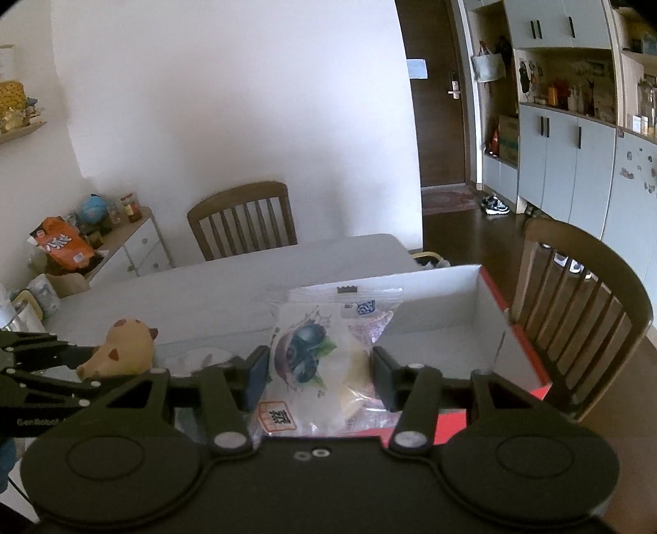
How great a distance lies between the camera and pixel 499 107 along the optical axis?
2254 millimetres

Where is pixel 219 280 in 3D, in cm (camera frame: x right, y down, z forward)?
(-24.4, 0.0, 69.6)

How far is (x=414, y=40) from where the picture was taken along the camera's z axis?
2149mm

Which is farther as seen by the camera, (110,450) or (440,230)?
(440,230)

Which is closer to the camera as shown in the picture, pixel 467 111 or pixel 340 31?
pixel 340 31

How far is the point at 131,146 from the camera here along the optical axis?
114.1 centimetres

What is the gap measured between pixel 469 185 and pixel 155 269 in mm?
3064

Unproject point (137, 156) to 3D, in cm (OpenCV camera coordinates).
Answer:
(-88.0, -59.1, 117.4)

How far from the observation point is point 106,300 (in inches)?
28.86

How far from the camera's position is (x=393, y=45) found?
38.62 inches

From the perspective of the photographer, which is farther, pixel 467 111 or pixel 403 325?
pixel 467 111

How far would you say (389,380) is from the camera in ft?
0.33

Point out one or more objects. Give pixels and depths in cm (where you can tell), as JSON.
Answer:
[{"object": "clear blueberry snack packet", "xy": [316, 357]}, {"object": "open red box", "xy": [489, 316], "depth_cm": 36.1}]

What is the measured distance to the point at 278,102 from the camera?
3.665ft

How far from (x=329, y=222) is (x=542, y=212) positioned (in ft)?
6.23

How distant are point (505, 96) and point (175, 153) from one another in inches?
113.60

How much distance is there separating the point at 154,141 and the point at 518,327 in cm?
148.8

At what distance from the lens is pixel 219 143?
3.921ft
